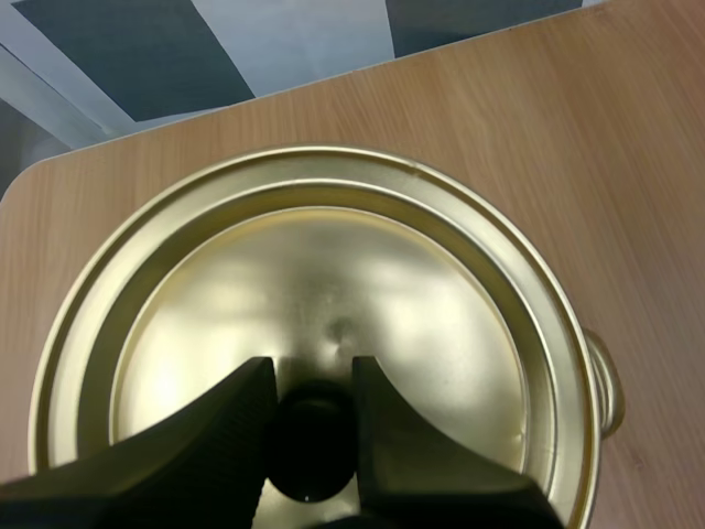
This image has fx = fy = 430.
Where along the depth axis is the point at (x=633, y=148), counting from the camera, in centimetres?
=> Looks like 30.2 cm.
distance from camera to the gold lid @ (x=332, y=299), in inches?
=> Close to 6.0 in.
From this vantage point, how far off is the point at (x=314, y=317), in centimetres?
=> About 15.1 cm from the camera.
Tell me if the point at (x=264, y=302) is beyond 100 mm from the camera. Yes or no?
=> yes
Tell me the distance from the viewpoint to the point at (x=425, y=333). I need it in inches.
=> Approximately 5.9 in.
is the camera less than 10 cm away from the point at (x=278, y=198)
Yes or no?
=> no
